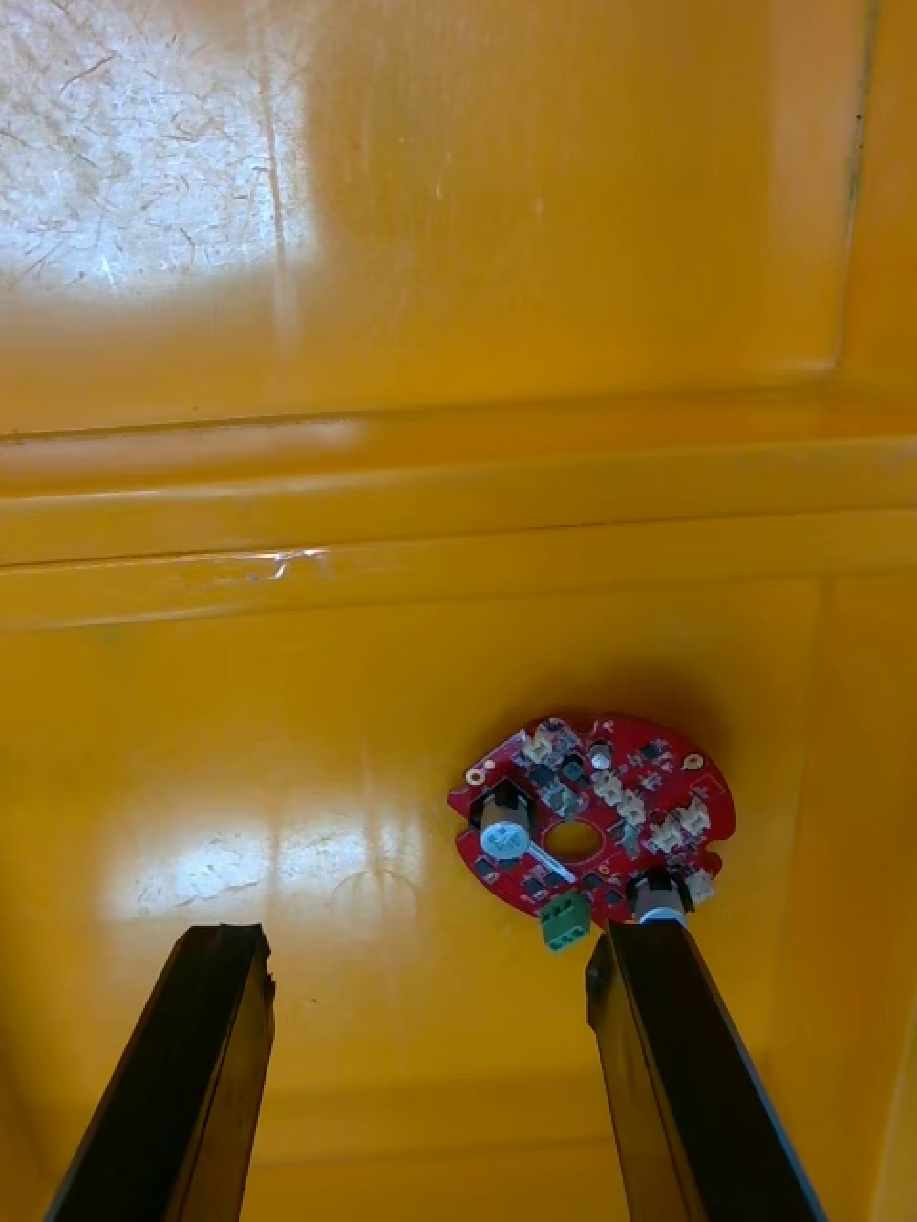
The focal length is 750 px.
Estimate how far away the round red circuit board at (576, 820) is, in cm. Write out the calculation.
Real span ≈ 8.6 cm
Edge pixels: (468, 826), (731, 812)
Span in the image = √((731 - 468)² + (826 - 812)²) = 263 px
Distance from the camera = focal length · real span / span in the image = 750 · 8.6 / 263 = 24.5 cm
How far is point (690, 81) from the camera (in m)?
0.188
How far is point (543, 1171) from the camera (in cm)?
30.7
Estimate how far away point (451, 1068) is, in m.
0.299
